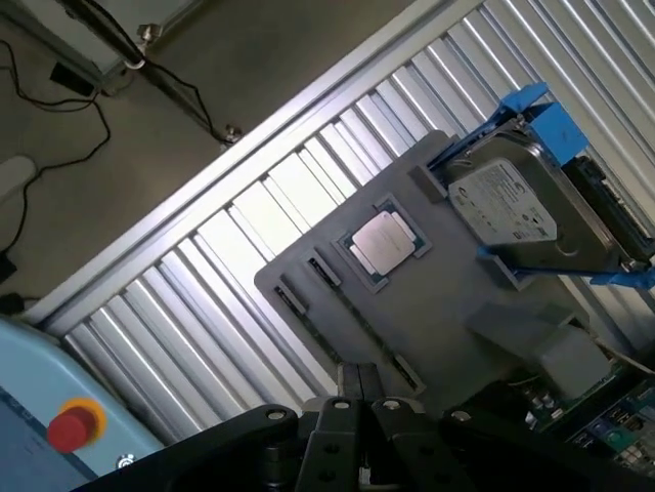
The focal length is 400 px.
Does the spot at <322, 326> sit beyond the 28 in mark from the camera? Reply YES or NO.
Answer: NO
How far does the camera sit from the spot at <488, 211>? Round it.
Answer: about 28 cm
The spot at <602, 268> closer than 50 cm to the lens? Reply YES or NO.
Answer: YES
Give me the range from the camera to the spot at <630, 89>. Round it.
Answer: about 35 cm
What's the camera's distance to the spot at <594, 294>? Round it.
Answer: about 35 cm
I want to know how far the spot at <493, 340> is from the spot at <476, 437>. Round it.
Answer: about 20 cm
